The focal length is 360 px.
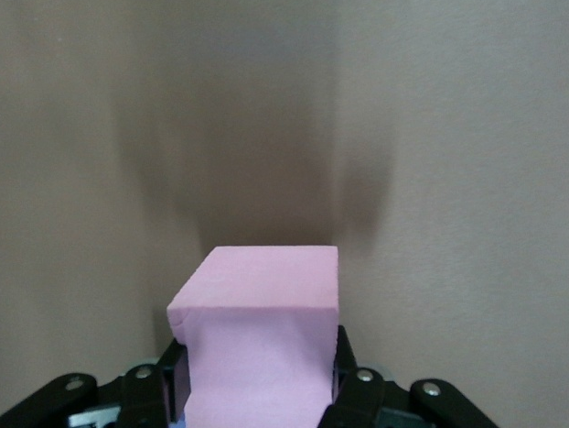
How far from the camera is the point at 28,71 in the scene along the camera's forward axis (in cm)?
20.2

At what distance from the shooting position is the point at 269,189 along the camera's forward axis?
0.624 feet

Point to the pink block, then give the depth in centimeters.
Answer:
(261, 334), 12.4 centimeters

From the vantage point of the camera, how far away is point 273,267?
0.498 ft

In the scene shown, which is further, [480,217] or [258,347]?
[480,217]

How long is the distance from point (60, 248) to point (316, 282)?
17.9cm

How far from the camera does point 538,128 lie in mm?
160

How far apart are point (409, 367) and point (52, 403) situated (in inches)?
6.74

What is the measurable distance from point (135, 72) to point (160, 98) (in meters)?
0.019

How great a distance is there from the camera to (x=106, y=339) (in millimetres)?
235

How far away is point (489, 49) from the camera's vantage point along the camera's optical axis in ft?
0.513

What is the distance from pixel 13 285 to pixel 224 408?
7.74 inches

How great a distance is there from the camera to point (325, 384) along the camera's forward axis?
0.414 ft

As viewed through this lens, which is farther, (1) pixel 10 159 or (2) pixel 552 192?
(1) pixel 10 159

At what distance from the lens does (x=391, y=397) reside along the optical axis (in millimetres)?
109

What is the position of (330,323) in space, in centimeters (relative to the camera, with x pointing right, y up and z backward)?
(1.6, -3.7, -12.0)

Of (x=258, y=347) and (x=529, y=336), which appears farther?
(x=529, y=336)

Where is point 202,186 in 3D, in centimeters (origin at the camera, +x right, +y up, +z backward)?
(-4.5, 1.5, -19.7)
